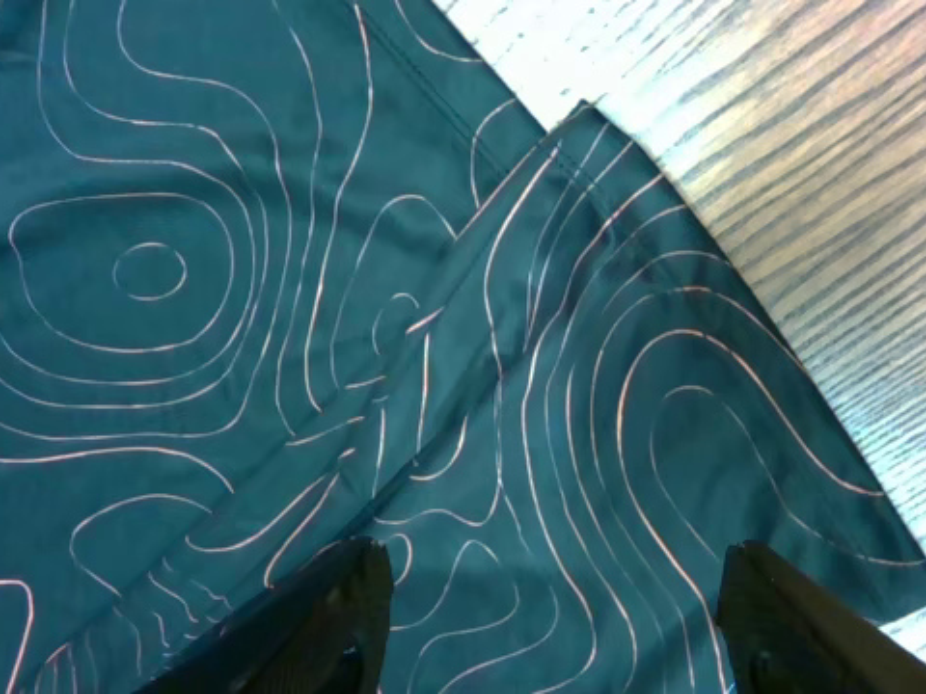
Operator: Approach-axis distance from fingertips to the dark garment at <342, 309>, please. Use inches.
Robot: 5.1 inches
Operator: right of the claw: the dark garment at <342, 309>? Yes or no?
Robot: No
